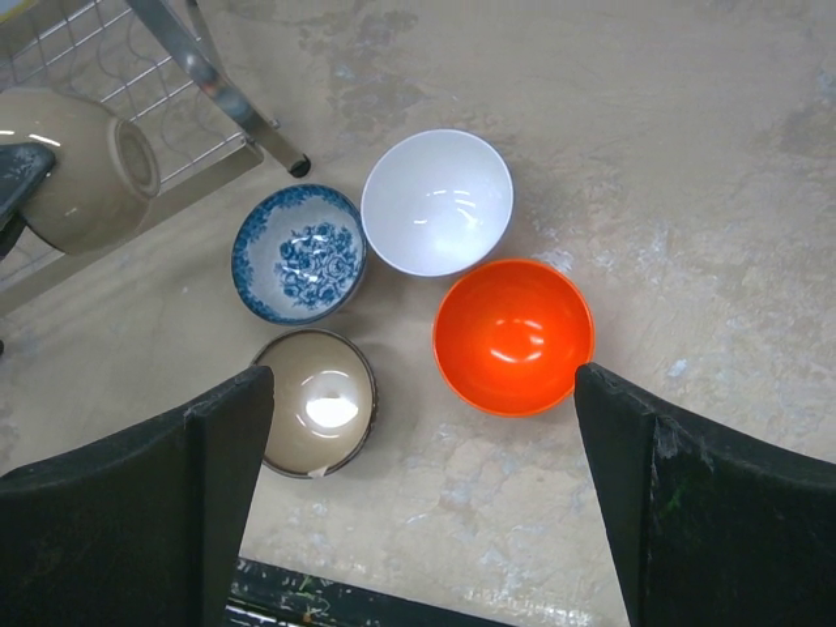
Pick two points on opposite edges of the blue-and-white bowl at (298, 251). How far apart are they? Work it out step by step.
Physical size ≈ 11.1 cm
Edge pixels: (231, 254), (365, 254)
Size in pixels = 365 − 231 = 134 px
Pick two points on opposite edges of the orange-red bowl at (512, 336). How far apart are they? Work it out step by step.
Physical size ≈ 11.3 cm
Edge pixels: (472, 406), (552, 268)
Size in pixels = √((552 − 472)² + (406 − 268)²) = 160 px
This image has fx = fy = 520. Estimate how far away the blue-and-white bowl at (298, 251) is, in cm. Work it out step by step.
Depth = focal length × physical size ÷ size in pixels = 520 × 11.1 ÷ 134 = 43.1 cm
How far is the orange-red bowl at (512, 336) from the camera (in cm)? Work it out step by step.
Depth = focal length × physical size ÷ size in pixels = 520 × 11.3 ÷ 160 = 36.7 cm
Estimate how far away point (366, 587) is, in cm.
40.6
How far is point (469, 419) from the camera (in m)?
0.41
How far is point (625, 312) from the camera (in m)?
0.40
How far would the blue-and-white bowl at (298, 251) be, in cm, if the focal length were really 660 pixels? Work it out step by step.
Depth = focal length × physical size ÷ size in pixels = 660 × 11.1 ÷ 134 = 54.7 cm
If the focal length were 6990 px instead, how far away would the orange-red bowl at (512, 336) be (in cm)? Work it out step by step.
Depth = focal length × physical size ÷ size in pixels = 6990 × 11.3 ÷ 160 = 493.7 cm
